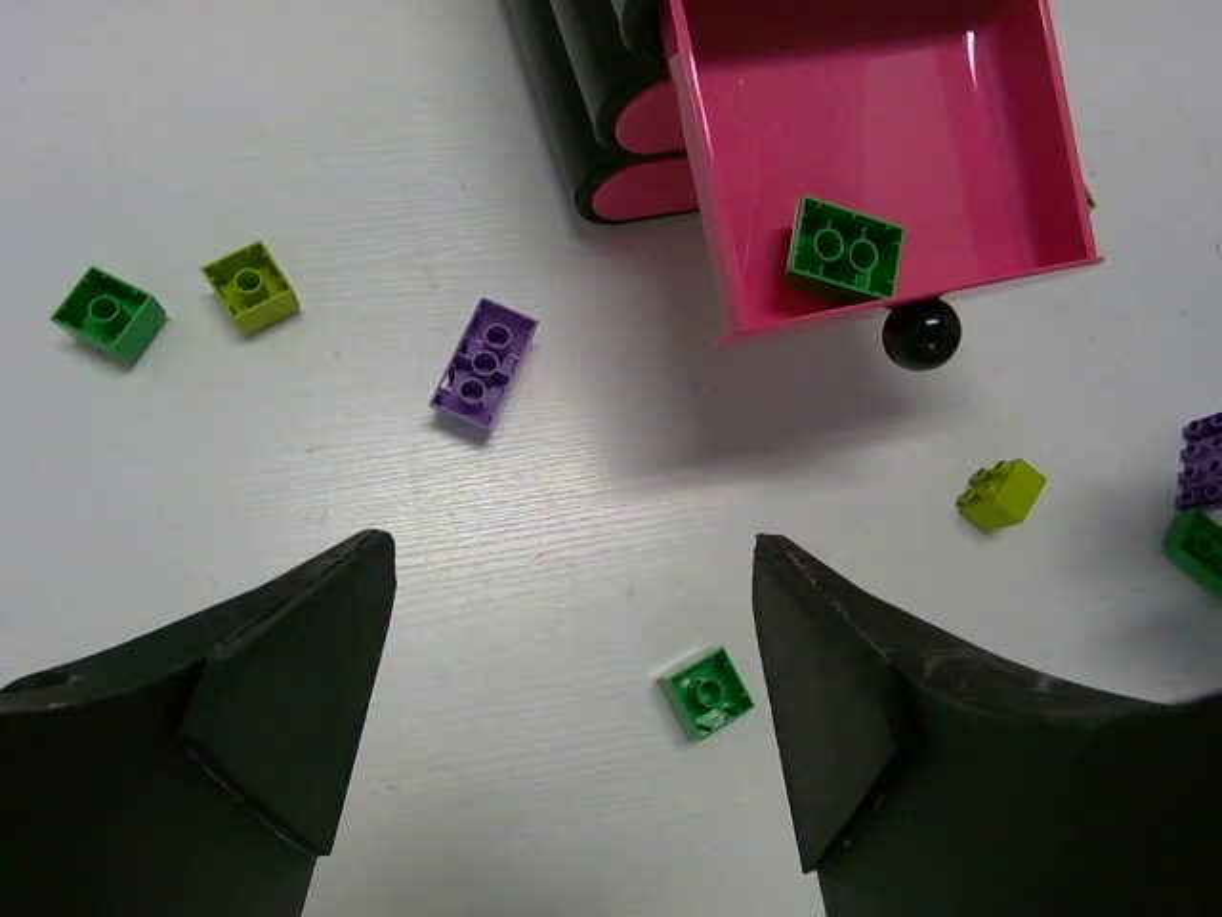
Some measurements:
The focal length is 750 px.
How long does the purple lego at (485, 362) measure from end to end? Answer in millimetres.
I'd say 61 mm.
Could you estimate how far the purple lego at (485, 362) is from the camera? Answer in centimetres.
I'd estimate 38.0 cm.
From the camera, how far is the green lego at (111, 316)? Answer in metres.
Roughly 0.342 m.
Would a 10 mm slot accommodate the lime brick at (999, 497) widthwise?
no
